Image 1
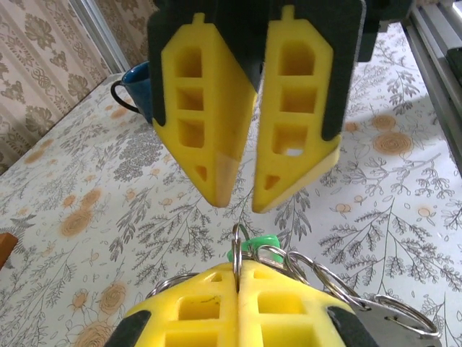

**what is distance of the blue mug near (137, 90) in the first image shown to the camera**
Roughly 437 mm.

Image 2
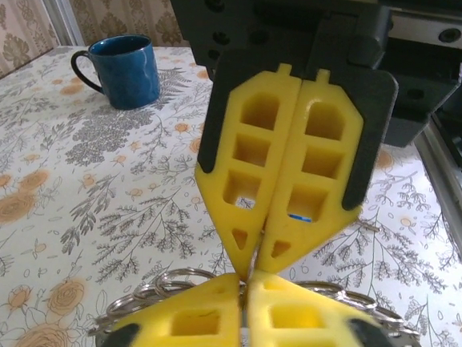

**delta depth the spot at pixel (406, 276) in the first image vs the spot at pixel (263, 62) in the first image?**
My estimate is 69 mm.

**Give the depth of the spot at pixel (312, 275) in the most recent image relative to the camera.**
Maybe 249 mm.

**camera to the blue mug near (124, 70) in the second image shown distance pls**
Depth: 429 mm.

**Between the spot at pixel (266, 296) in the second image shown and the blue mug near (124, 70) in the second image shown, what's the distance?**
About 423 mm, straight-line.

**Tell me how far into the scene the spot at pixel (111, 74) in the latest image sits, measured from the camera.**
The camera is 432 mm from the spot at pixel (111, 74) in the latest image.

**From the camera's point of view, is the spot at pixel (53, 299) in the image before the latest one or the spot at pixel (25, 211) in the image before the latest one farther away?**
Looks like the spot at pixel (25, 211) in the image before the latest one.

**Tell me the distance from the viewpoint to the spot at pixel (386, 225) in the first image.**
246 mm or so.

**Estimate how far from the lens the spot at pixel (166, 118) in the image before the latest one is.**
The spot at pixel (166, 118) in the image before the latest one sits about 101 mm away.

